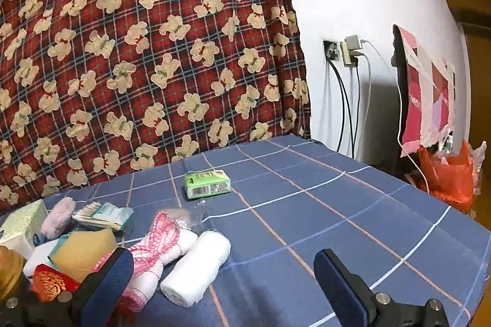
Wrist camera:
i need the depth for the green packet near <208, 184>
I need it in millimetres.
334 mm

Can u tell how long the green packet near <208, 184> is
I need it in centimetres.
7.0 cm

